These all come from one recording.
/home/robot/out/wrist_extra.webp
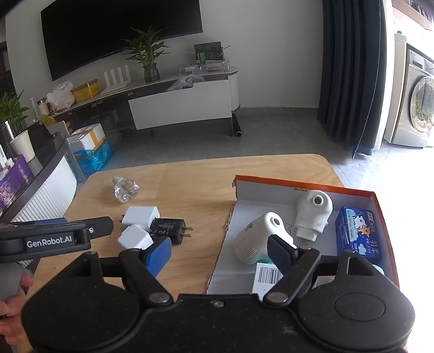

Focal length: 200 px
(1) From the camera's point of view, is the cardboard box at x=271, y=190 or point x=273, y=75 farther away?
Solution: point x=273, y=75
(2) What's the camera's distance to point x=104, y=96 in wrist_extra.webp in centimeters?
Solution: 110.0 centimeters
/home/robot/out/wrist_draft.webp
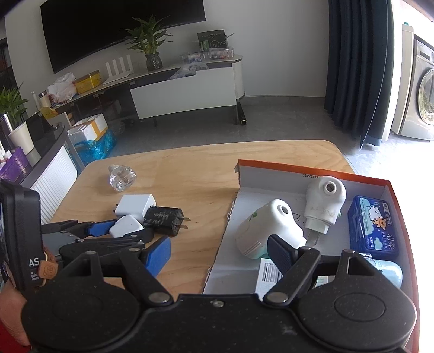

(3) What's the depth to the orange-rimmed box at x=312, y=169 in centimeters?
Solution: 24.0 centimeters
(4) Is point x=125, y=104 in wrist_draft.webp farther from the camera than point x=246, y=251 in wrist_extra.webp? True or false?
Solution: true
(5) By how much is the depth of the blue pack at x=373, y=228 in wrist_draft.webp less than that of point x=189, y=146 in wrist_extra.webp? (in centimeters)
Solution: 108.2 centimeters
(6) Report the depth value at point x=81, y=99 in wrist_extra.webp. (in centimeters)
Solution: 116.4 centimeters
